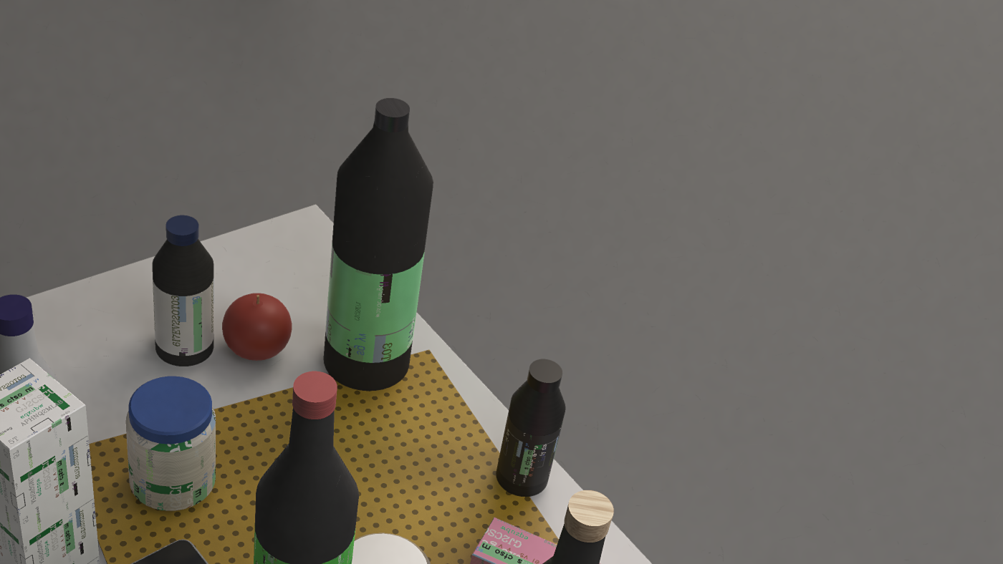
what is distance between the bottle at (183, 295) and the spot at pixel (312, 101)
No need to be exact. Spell it out.
=> One hundred ninety-one centimetres.
Tell which is farther away: the bottle at (183, 295) or the spot at pixel (56, 486).
=> The bottle at (183, 295).
Check: the spot at pixel (208, 439) nearer than 200 centimetres to camera? Reply YES or NO.
=> YES.
How far away from the viewer does the spot at pixel (135, 447) sit? No need to be exact. Spell it out.
=> One hundred fifteen centimetres.
how far away is the spot at pixel (552, 544) from the camera in this shot
No need to be exact. Spell it out.
=> One hundred eighteen centimetres.
How far off is the spot at pixel (346, 507) from whoever took this picture? No need to be exact. Spell it out.
=> Ninety-nine centimetres.
Of the spot at pixel (312, 101) and the spot at pixel (326, 265), which one is farther from the camera?
=> The spot at pixel (312, 101).
